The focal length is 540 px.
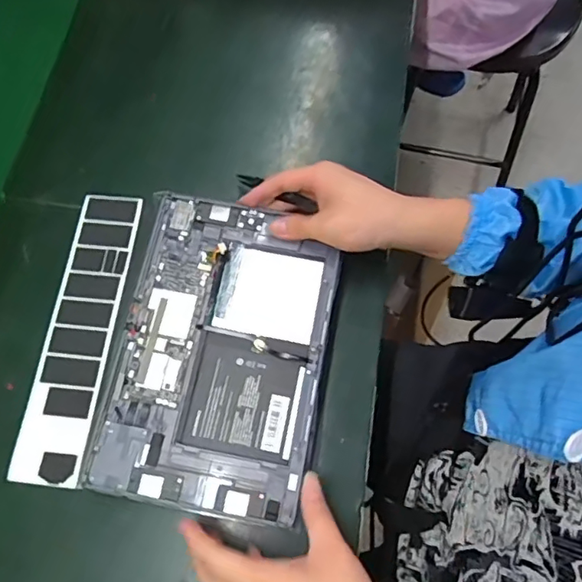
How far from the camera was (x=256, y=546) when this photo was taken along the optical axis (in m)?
0.409

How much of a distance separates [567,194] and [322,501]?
0.311 meters

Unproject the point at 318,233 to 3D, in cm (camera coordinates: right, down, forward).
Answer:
(2.4, -4.8, 45.3)

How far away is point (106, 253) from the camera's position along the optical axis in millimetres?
512

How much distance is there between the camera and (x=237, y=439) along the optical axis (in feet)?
1.379

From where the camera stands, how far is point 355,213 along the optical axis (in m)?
0.441

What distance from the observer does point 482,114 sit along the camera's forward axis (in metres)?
1.448

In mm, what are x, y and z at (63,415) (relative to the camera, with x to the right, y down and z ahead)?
(-194, 106, 458)

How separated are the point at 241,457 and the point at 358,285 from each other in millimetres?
191

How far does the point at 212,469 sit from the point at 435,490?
0.755 feet

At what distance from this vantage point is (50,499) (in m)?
0.433

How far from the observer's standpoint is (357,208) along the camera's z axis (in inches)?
17.37

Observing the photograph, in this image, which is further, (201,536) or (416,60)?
(416,60)

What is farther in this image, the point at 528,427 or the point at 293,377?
the point at 293,377

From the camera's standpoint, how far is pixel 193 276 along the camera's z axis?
46.5cm

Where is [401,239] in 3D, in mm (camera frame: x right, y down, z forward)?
(92, -43, 448)

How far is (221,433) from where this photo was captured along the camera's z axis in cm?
42.2

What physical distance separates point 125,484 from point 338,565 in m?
0.172

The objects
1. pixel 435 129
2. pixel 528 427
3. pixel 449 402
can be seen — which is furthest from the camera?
pixel 435 129

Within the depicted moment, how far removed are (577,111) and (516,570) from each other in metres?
1.478

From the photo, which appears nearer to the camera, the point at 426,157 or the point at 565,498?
the point at 565,498

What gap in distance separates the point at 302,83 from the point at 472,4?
0.456 m

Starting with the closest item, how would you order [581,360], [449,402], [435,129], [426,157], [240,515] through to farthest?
1. [581,360]
2. [240,515]
3. [449,402]
4. [426,157]
5. [435,129]
